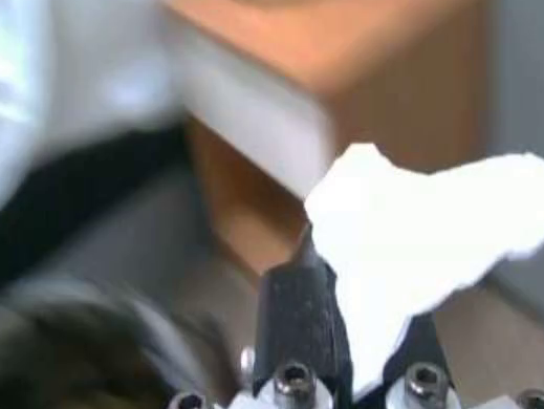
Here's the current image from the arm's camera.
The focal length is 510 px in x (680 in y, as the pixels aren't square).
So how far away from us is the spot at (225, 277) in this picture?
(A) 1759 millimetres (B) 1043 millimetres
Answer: B
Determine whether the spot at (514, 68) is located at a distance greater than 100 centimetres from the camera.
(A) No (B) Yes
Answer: A
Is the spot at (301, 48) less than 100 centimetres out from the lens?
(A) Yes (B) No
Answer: A
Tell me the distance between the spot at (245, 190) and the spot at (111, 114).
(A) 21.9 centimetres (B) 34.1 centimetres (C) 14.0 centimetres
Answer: B
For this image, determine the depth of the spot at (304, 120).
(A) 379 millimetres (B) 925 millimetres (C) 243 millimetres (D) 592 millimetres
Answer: D
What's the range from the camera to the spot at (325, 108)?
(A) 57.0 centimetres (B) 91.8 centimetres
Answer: A
